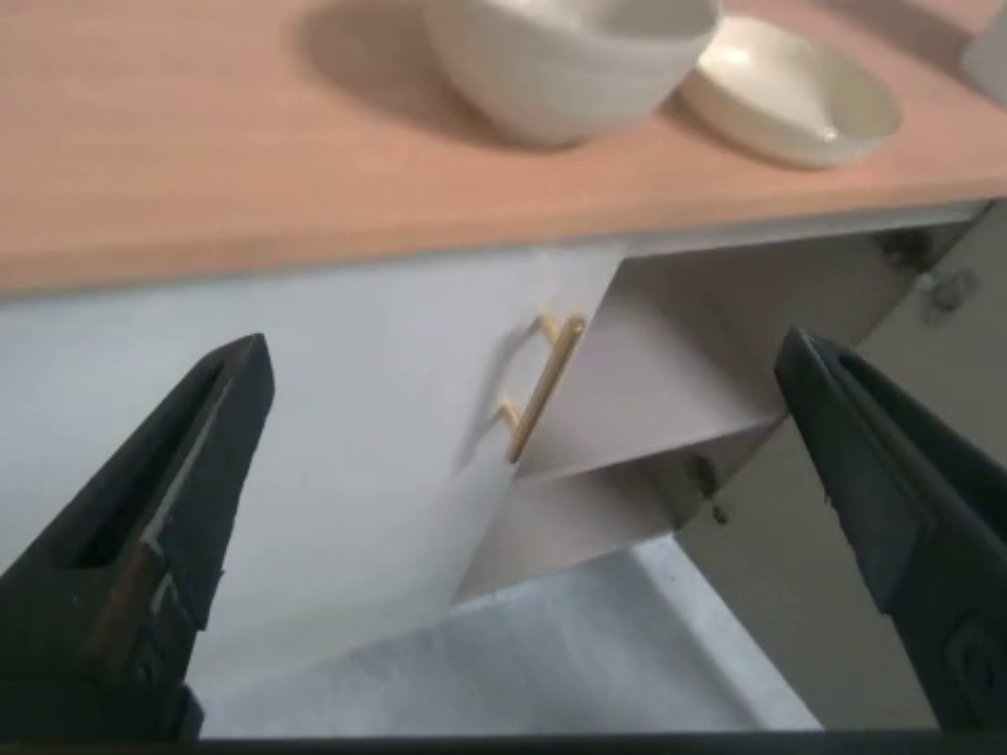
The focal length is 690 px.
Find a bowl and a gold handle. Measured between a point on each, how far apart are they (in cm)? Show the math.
Bowl: pixel (567, 66), depth ~ 27.5 cm
Gold handle: pixel (561, 336), depth ~ 39.4 cm
Offset across the image ~ 10.1 cm
Depth offset = 39.4 - 27.5 = 11.9 cm
Distance = sqrt(offset across the image**2 + depth offset**2) = sqrt(10.1**2 + 11.9**2) = 15.6 cm
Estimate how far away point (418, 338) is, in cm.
34.8
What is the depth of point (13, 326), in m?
0.241
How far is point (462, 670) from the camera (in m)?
0.902
